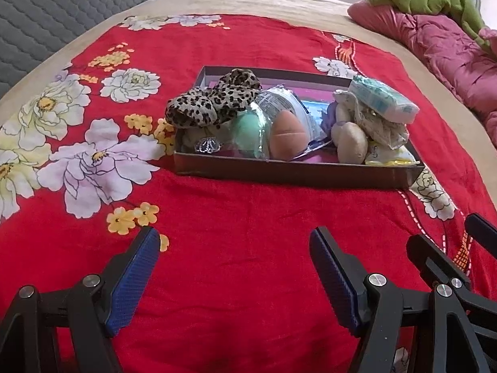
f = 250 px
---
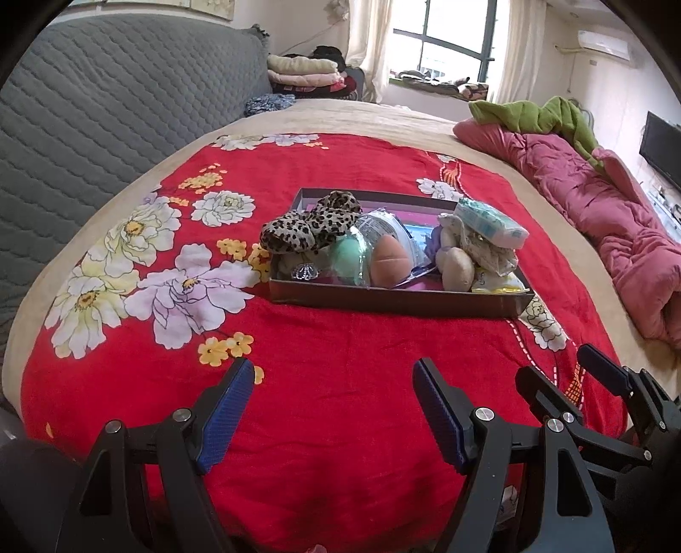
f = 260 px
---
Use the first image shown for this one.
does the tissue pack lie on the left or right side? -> Right.
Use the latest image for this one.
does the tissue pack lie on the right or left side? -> Right.
